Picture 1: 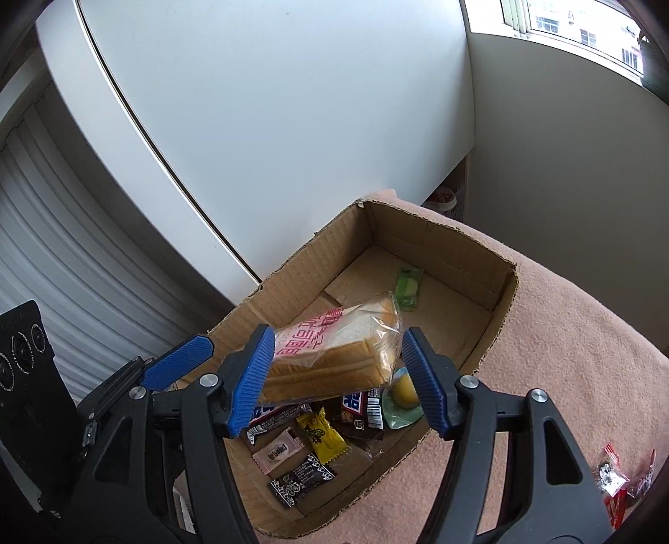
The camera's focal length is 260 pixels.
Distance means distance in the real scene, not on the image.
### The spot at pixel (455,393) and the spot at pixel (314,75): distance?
My estimate is 11.6 inches.

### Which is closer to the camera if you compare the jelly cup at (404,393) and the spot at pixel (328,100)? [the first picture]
Pretty sure it's the jelly cup at (404,393).

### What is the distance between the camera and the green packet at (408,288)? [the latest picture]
It's about 9.2 inches away.

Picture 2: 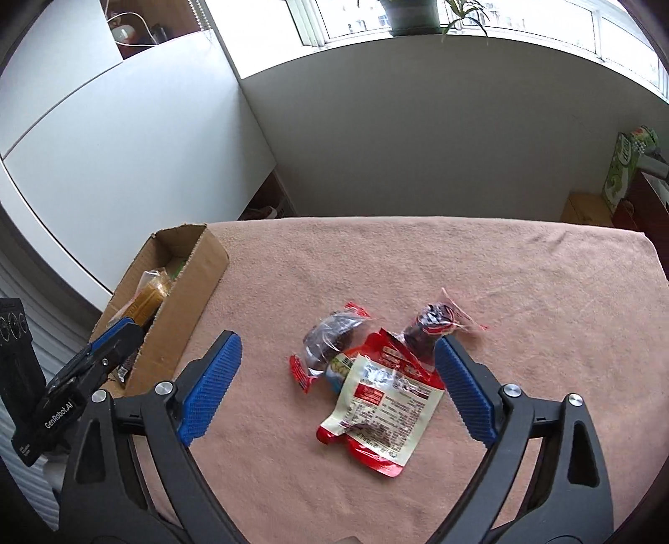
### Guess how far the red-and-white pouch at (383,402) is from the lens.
6.6 inches or so.

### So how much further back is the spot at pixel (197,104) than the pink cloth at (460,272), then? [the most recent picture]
Estimated 9.4 inches.

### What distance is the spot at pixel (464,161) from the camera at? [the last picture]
Roughly 24.2 inches from the viewpoint.

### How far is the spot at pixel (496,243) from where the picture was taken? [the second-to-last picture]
That's 9.4 inches.

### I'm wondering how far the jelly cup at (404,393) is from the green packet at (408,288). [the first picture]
Straight line: 3.9 inches.

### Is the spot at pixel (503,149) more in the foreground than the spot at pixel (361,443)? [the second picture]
no

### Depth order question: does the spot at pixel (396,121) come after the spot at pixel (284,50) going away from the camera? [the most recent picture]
no

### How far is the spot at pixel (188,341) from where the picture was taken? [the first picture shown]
5.4 inches, roughly.

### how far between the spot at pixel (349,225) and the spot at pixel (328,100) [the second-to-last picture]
The distance is about 5.9 inches.

